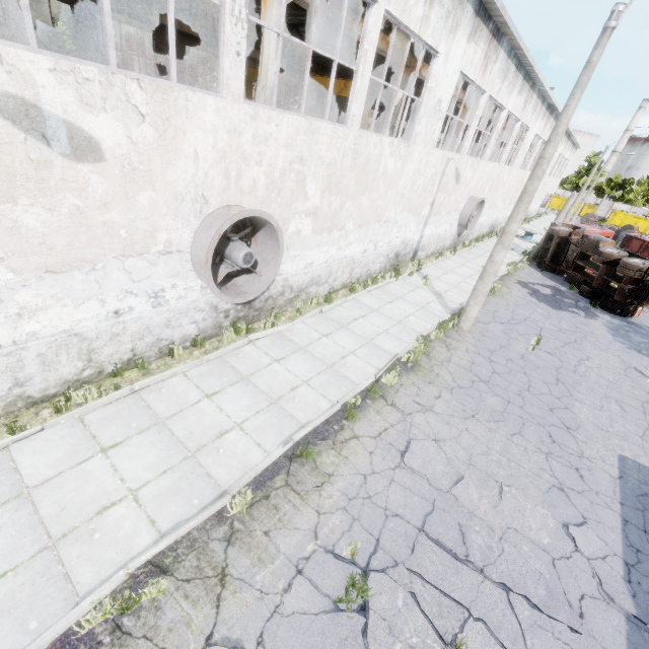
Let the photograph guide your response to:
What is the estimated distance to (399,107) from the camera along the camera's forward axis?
1519 centimetres

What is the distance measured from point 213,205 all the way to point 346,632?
292 inches

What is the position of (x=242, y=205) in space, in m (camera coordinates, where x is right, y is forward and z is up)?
(-1.86, 7.41, 2.72)

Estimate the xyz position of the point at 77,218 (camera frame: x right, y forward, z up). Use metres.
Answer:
(-3.90, 5.13, 1.67)

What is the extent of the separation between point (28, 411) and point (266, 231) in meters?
5.88

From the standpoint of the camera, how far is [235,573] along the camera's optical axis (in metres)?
4.40

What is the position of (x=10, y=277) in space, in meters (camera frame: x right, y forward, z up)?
(-4.67, 4.83, 0.70)

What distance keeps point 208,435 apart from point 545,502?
6616mm

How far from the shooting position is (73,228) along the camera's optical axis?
5.15 m

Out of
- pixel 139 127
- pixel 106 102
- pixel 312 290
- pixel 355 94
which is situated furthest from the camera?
pixel 312 290

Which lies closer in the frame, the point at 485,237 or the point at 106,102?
the point at 106,102

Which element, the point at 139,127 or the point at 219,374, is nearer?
the point at 139,127

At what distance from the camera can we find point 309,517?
5.21m

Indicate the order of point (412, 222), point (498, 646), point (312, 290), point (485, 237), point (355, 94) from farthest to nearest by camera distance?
1. point (485, 237)
2. point (412, 222)
3. point (312, 290)
4. point (355, 94)
5. point (498, 646)

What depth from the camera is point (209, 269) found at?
666 cm

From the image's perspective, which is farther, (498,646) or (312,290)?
(312,290)

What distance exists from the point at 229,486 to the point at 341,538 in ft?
6.47

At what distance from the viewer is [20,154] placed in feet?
14.2

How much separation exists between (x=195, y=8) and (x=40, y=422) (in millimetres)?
25930

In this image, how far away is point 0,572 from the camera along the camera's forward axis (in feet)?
13.0

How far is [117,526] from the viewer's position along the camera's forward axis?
15.1 feet

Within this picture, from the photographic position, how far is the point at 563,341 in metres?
12.8

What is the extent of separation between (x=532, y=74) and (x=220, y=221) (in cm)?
2117
